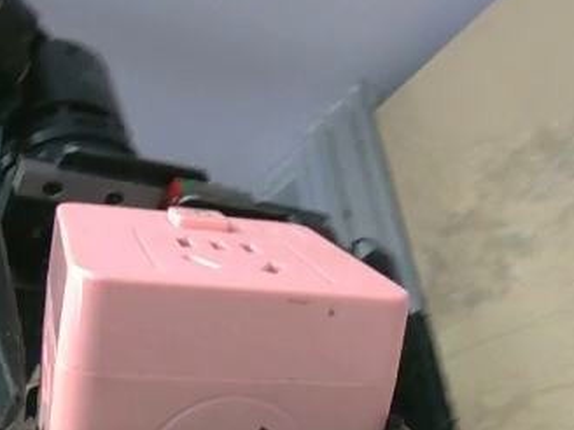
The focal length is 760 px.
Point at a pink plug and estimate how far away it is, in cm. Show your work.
Position in the image: (226, 325)
Opposite edges: (41, 400), (388, 414)
Apparent span = √((388 - 41)² + (414 - 400)²) = 347 px
Actual span ≈ 5.5 cm
Depth = focal length × actual span / apparent span = 760 × 5.5 / 347 = 12.0 cm
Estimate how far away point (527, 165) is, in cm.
50.3
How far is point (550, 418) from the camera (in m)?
0.419
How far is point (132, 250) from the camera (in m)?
0.121
